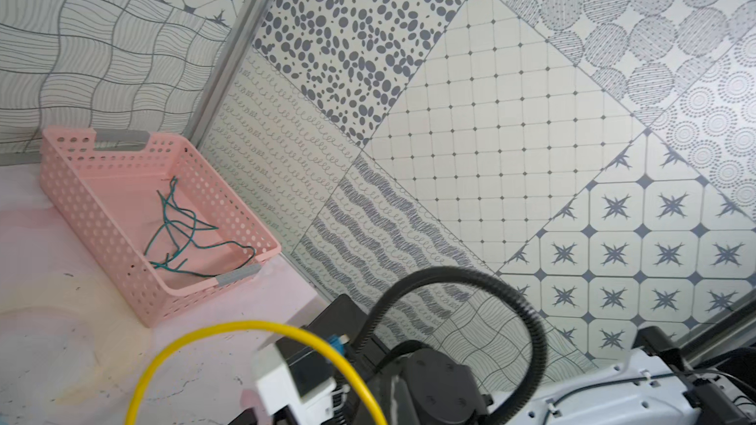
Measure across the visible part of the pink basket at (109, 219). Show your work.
Physical span ≈ 22.5 cm
Edges: (88, 248), (205, 160)
Apparent span = √((205 - 88)² + (248 - 160)²) = 146 px
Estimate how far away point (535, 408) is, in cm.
31.7
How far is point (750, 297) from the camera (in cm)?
54.5
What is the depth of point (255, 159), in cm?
75.3
